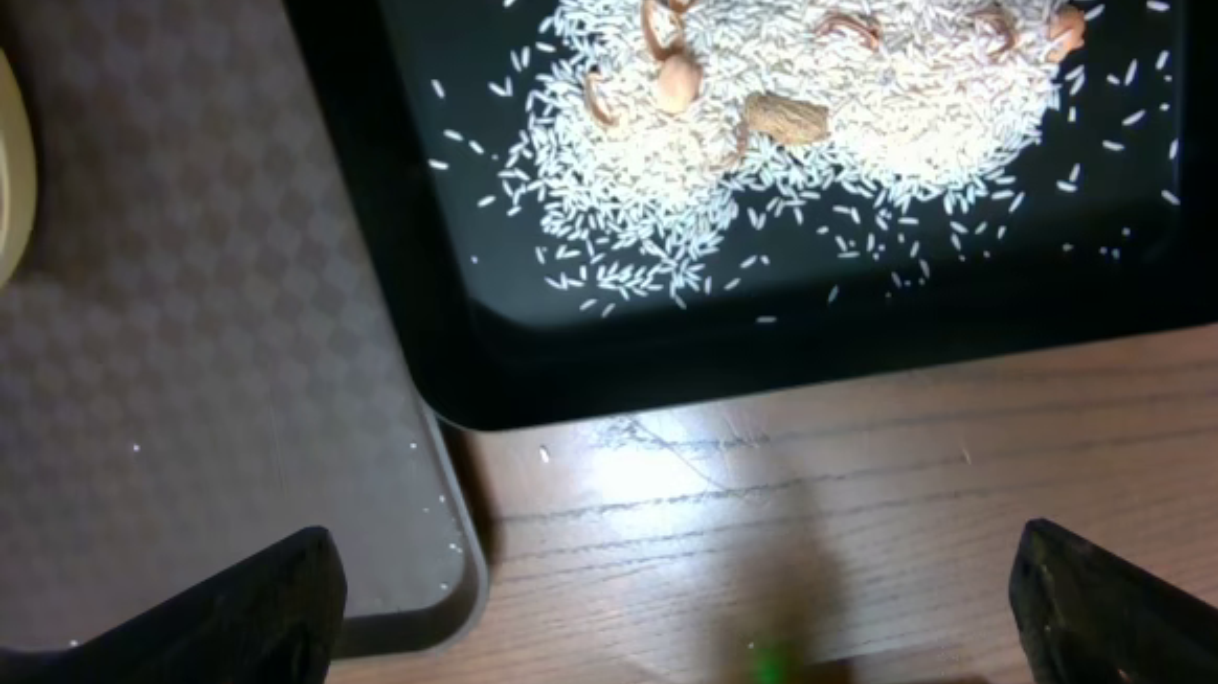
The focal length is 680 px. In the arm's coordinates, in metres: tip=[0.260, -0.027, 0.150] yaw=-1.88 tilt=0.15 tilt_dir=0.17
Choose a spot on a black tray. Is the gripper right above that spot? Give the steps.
Black tray: pixel (517, 358)
Where the gripper would land: (695, 301)
Gap right in the image ≈ -0.068 m
Gap up in the image ≈ -0.024 m
Image right, in the arm's axes = (cos(yaw), sin(yaw)) = (cos(-1.88), sin(-1.88)) = (-0.304, -0.953)
Image up, in the arm's axes = (-sin(yaw), cos(yaw)) = (0.953, -0.304)
Move = gap right × image right + gap up × image up = -0.068 × (-0.304, -0.953) + (-0.024) × (0.953, -0.304) = (-0.002, 0.072) m
Target = tip + move = (0.260, -0.027) + (-0.002, 0.072) = (0.258, 0.045) m
Distance to move = √((-0.002)² + 0.072²) = 0.072 m
Lined up (within 0.02 m)? 0.072 ≥ 0.02, so no
